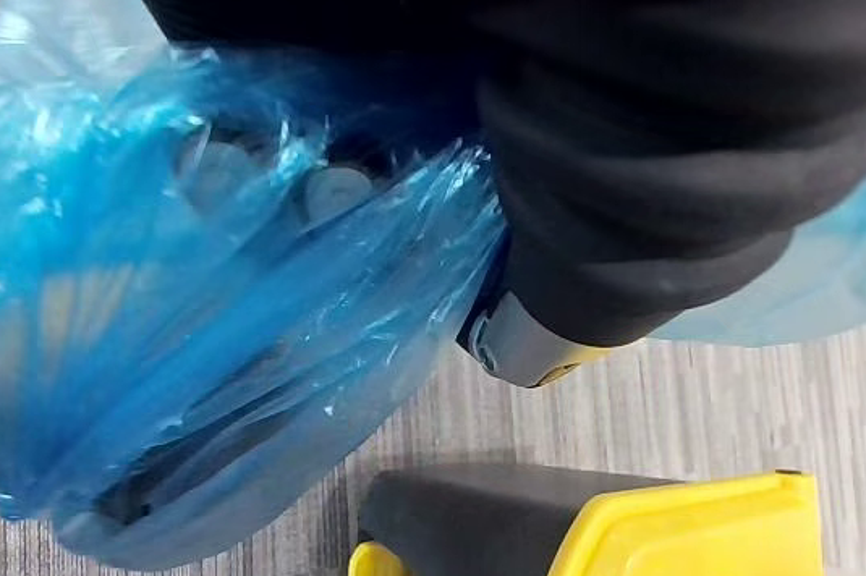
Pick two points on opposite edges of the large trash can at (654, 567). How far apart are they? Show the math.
True size ~ 50.1 cm
Edges: (350, 567), (823, 567)
Size in the image = 823 - 350 = 473 px
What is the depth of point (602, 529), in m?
0.318
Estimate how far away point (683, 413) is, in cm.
107.5
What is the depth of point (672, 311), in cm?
7.3
